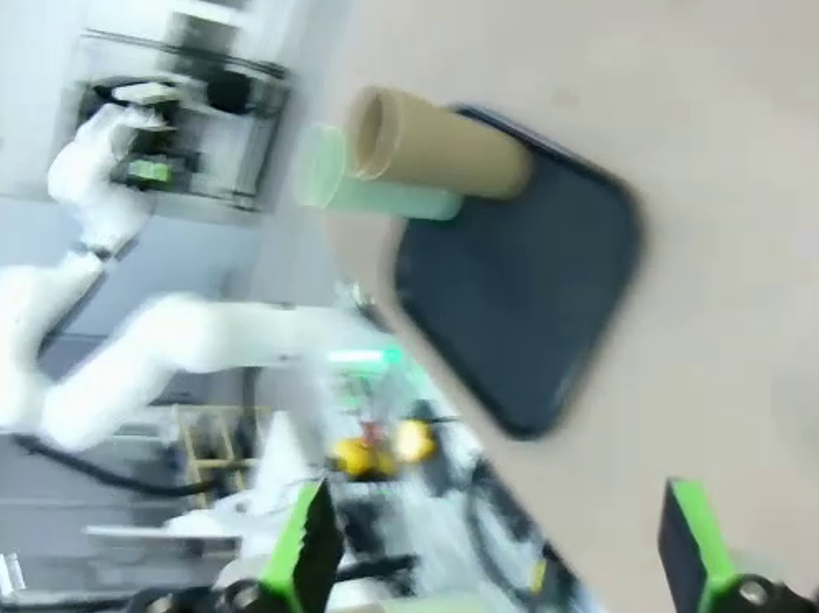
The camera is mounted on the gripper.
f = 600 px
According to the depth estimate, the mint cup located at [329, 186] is 56.4 cm from the camera.
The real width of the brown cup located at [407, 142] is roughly 7.1 cm.
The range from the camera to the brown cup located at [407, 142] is 47.3 cm.
